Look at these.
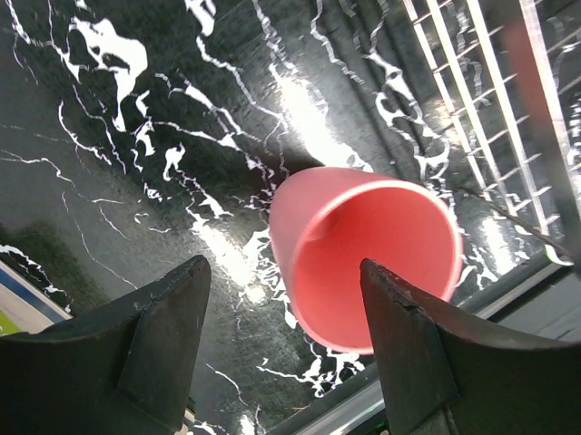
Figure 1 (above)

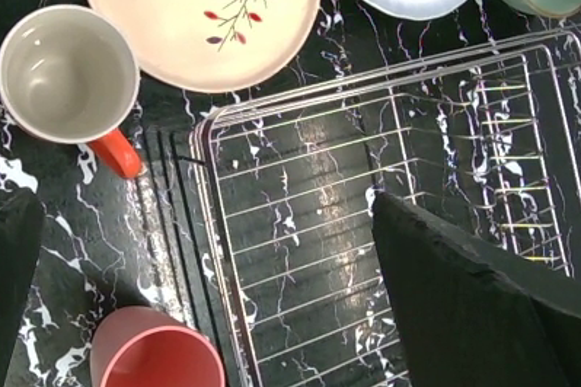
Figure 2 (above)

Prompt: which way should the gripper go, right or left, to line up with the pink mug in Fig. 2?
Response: left

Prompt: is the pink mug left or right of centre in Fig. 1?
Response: right

